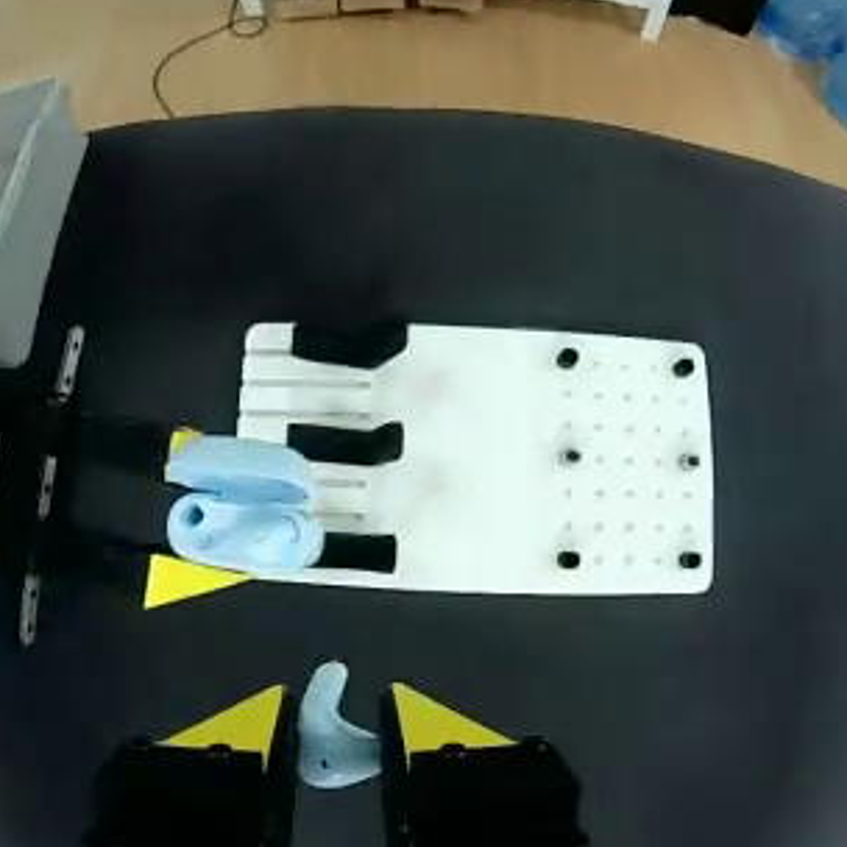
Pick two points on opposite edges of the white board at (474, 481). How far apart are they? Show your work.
Real size ≈ 15.7 cm
Edge pixels: (472, 592), (479, 330)
Apparent size = √((479 − 472)² + (592 − 330)²) = 262 px
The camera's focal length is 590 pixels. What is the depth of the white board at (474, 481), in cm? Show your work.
Depth = focal length × real size / apparent size = 590 × 15.7 / 262 = 35.4 cm
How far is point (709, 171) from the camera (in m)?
0.35
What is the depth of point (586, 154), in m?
0.36
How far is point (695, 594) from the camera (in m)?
0.32
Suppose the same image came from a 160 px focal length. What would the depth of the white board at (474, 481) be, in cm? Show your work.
Depth = focal length × real size / apparent size = 160 × 15.7 / 262 = 9.6 cm
